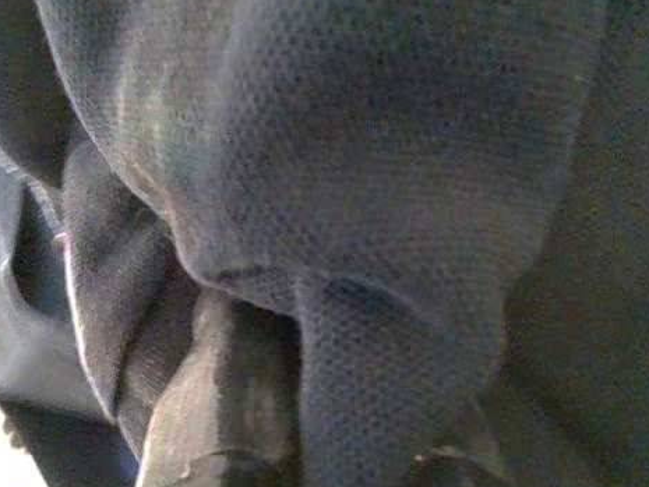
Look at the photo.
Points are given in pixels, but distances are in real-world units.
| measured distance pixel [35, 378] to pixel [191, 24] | 455 mm |
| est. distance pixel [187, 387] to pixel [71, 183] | 54 mm |
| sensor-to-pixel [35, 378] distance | 435 mm |
